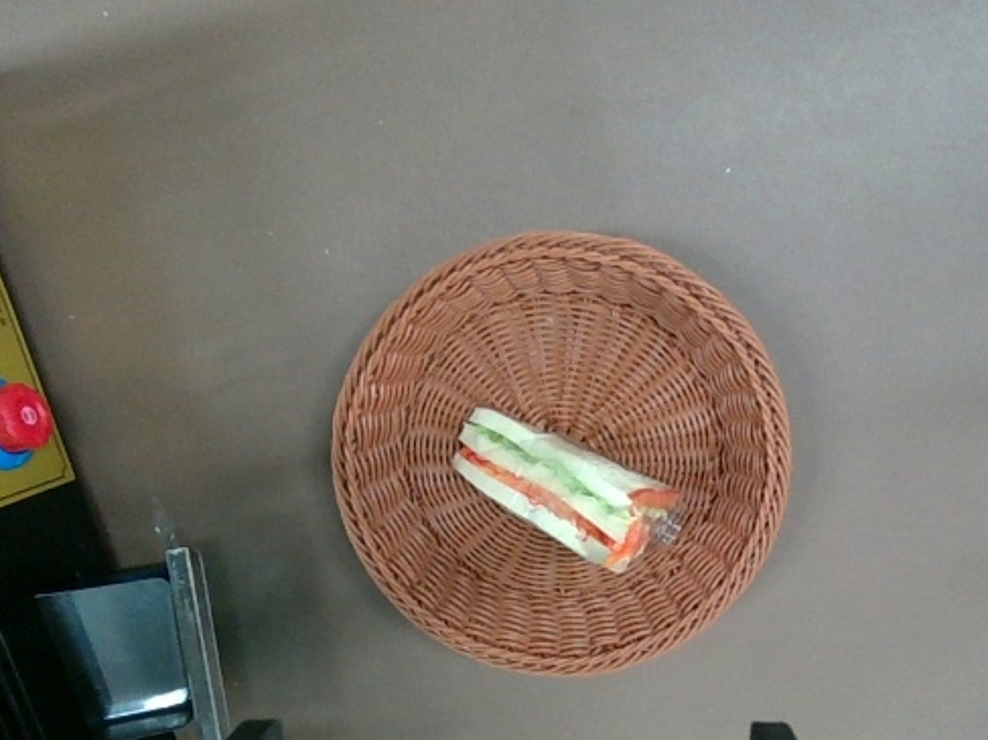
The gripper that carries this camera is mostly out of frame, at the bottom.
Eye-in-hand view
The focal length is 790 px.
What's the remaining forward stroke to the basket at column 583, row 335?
Around 37.4 cm.
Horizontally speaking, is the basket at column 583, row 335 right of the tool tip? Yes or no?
Yes.
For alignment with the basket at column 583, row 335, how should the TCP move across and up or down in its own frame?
Right: 1.5 cm and up: 8.9 cm.
